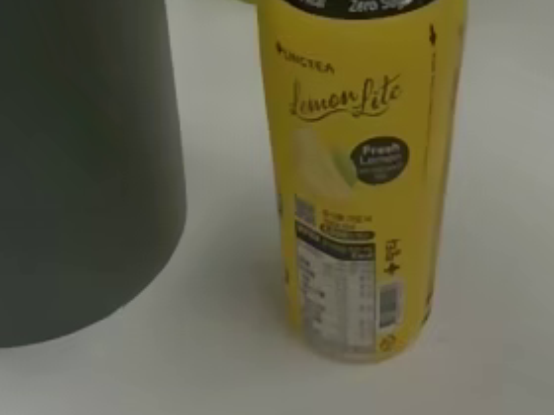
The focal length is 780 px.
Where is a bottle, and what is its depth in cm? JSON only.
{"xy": [363, 28], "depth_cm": 20.7}
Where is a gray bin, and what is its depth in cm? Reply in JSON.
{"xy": [26, 129], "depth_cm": 26.0}
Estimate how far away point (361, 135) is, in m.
0.232
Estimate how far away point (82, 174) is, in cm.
29.1
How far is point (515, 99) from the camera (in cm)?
44.2
